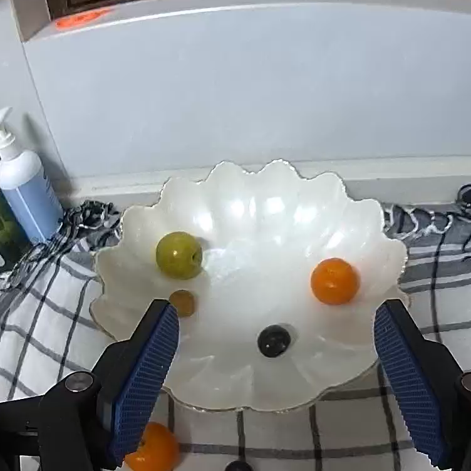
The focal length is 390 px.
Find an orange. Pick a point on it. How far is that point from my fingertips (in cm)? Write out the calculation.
Where the fingertips would meet: pixel (279, 308), depth ≈ 12.9 cm
Orange: pixel (334, 280), depth ≈ 34.9 cm
Ahead = object depth - fingertip depth = 34.9 - 12.9 = 22.0 cm
Right of the fingertips ≈ 5.3 cm
Down from the fingertips ≈ 3.6 cm
Straight-line distance = √(ahead² + right² + down²) = √(22.0² + 5.3² + 3.6²) = 22.9 cm
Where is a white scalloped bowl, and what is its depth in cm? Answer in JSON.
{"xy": [265, 227], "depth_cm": 43.5}
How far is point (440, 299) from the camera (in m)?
0.370
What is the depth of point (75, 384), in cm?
7.0
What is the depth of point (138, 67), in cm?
36.8
